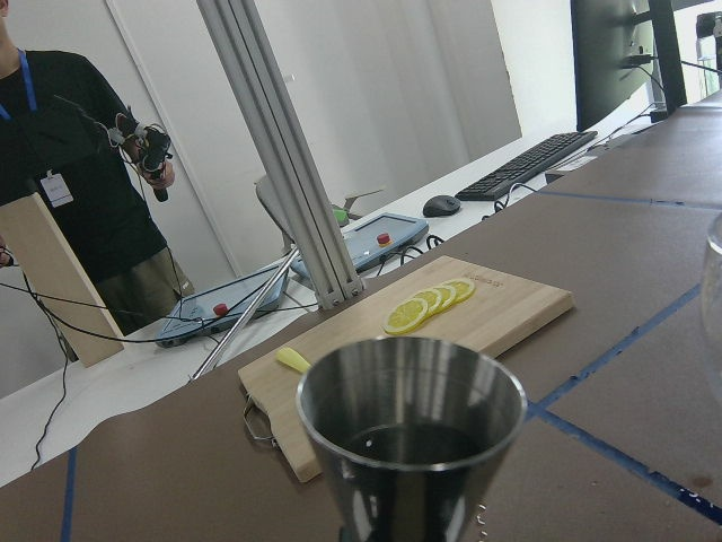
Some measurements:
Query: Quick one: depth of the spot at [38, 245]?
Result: ~1.123 metres
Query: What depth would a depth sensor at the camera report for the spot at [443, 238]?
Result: ~1.153 metres
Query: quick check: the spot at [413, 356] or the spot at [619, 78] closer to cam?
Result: The spot at [413, 356]
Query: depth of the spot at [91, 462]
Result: ~0.611 metres
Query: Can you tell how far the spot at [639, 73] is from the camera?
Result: ~1.172 metres
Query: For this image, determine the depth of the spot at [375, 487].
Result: ~0.169 metres
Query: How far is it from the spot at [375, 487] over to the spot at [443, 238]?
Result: ~1.010 metres
